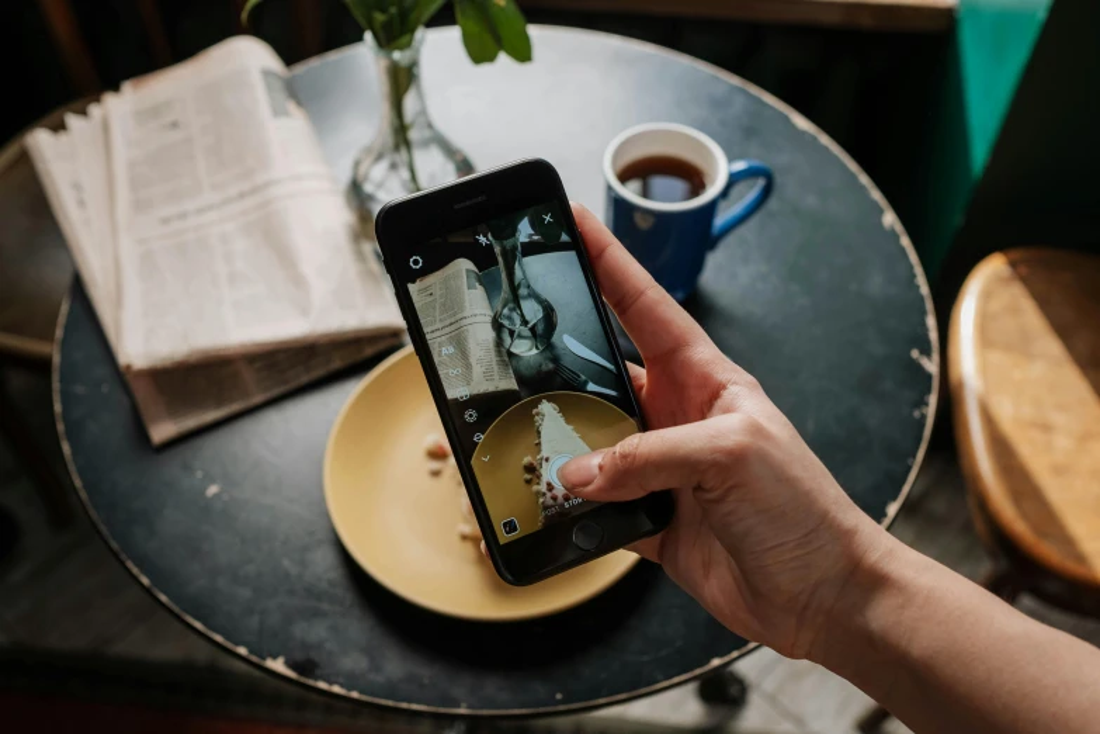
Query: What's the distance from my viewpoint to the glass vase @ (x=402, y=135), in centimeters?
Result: 87.4 cm
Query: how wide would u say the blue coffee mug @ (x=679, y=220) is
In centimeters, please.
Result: 9.7 cm
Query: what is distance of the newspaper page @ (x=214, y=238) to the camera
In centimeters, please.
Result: 91.5 cm
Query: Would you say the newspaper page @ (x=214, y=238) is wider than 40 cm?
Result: no
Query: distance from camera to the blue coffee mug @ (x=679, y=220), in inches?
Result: 32.2 in
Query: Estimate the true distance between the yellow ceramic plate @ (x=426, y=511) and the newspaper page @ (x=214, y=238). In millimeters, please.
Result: 262 mm
